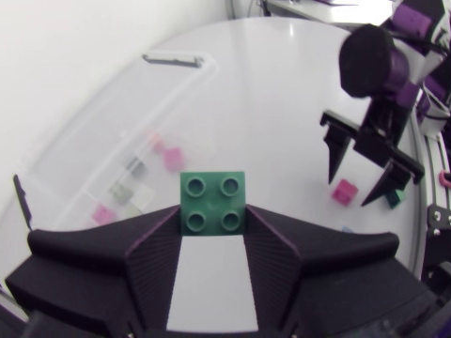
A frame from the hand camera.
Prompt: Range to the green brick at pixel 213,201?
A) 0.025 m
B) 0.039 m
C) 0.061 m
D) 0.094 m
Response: D) 0.094 m

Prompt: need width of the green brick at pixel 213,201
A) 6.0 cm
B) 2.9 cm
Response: B) 2.9 cm

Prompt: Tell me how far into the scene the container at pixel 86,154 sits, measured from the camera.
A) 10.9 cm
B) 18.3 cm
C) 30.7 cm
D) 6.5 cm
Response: C) 30.7 cm

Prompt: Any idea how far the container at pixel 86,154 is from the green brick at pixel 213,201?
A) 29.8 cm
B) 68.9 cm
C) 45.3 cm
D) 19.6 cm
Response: A) 29.8 cm

